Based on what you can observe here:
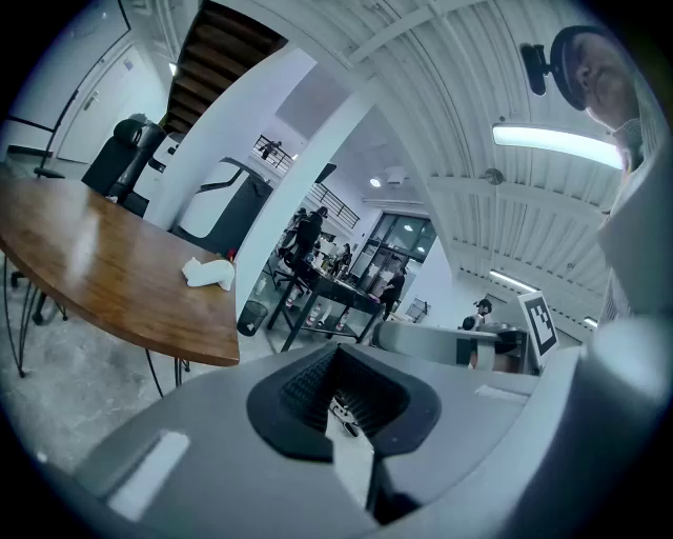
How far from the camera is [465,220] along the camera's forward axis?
2363 mm

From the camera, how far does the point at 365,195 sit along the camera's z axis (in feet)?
23.957

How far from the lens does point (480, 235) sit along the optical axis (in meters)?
2.381

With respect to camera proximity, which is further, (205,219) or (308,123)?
(308,123)

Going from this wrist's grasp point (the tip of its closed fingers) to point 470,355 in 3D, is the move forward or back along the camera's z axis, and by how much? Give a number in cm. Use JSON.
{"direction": "back", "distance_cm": 2.1}

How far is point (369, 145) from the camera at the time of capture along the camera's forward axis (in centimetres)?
491.6

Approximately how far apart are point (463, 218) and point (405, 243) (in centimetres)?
406.0

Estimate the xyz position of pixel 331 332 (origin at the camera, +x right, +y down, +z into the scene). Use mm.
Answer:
(-54, 673, 1598)

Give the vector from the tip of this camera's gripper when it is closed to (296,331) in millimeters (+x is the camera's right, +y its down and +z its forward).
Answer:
(-349, 471, 1137)

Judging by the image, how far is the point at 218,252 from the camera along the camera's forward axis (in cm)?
128.3

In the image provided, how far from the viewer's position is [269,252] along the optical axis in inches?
46.14

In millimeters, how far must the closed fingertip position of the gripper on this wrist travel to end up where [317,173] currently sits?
1321

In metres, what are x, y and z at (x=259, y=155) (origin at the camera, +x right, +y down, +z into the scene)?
(-2.916, -4.249, 4.863)

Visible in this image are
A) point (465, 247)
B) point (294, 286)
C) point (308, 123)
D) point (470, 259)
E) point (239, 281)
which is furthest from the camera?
point (308, 123)

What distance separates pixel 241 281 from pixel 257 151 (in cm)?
631.2

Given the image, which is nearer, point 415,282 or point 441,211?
point 441,211

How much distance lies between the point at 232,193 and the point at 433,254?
5869 mm

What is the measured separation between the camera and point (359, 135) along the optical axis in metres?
4.621

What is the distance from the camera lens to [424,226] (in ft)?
19.511

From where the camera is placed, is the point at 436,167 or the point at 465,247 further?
the point at 465,247

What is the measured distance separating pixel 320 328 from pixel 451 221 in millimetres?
3096

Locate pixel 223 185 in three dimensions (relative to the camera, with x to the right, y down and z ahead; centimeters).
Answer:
(-103.3, -75.2, 116.8)

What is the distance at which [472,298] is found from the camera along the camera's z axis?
3.809m

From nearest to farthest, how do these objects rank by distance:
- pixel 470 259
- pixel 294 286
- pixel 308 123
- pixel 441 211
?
pixel 294 286 → pixel 441 211 → pixel 470 259 → pixel 308 123

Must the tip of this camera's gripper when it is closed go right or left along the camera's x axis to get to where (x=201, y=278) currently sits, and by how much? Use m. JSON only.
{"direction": "left", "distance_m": 0.388}

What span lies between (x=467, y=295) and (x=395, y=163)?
17.142ft

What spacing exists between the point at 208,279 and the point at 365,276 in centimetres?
686.8
